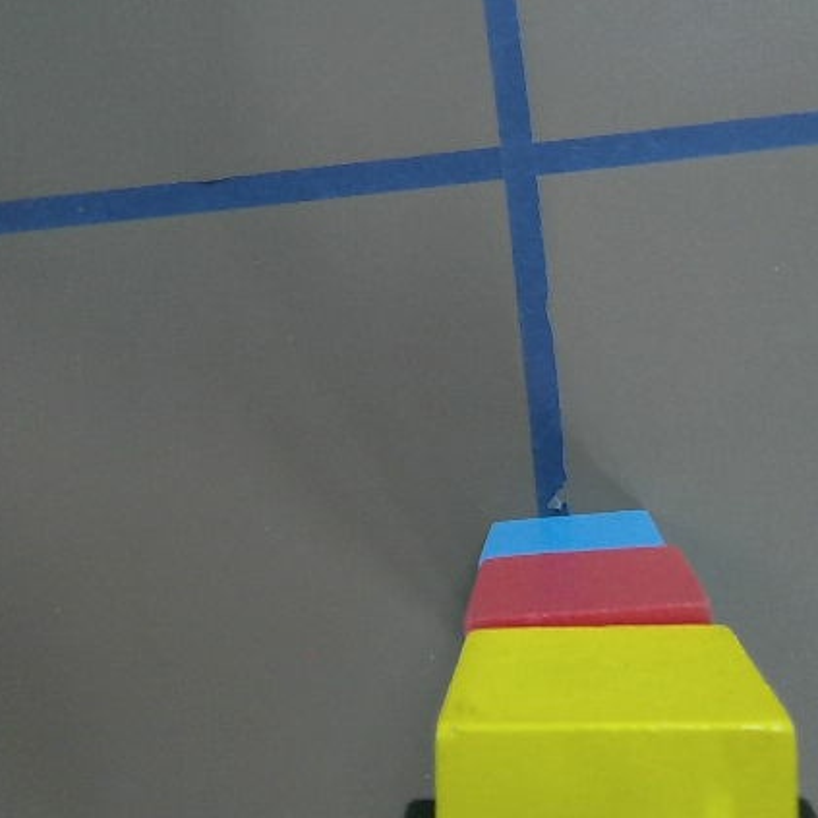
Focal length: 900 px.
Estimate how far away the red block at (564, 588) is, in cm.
20.1
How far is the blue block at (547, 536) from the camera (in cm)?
25.4
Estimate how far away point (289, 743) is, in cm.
28.1
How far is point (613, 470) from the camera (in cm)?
27.6
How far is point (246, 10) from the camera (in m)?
0.275
